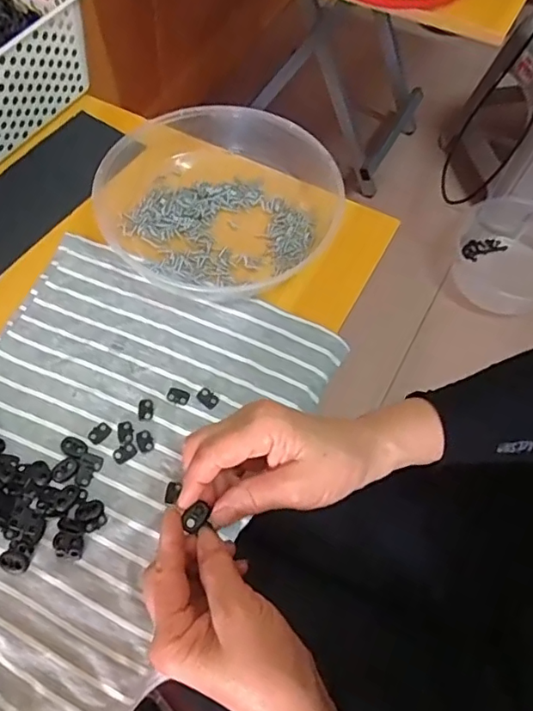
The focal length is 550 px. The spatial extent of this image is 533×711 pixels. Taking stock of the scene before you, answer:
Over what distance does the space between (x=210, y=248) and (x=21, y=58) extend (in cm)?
26.4

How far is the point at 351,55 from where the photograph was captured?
4.084ft

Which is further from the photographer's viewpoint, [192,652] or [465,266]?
[465,266]

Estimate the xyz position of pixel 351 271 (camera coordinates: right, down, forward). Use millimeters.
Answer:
(86, -90, 612)

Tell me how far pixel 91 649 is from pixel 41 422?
17.4cm

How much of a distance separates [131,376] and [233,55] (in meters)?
1.02

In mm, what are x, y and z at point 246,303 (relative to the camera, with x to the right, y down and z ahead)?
(-21, -46, 503)

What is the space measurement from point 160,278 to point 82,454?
0.18 m

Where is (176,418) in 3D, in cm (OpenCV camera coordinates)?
(-7.6, 5.2, 44.9)

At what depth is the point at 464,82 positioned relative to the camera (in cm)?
131.1

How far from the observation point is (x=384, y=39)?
1.19 m

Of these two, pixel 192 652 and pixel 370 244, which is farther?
pixel 370 244

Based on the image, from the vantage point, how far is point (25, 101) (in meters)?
0.55

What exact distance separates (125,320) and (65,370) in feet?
0.23

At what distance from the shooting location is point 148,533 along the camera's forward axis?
1.325 feet

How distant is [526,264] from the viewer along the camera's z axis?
4.032 ft

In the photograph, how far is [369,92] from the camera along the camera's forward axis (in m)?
1.35

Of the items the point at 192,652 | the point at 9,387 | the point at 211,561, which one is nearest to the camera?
the point at 192,652

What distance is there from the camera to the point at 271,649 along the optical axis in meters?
0.30

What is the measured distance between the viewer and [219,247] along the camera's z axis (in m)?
0.53

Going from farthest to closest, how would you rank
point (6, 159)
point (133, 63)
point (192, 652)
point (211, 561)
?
point (133, 63), point (6, 159), point (211, 561), point (192, 652)

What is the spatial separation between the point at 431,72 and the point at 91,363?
115.1 centimetres

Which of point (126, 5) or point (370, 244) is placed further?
point (126, 5)
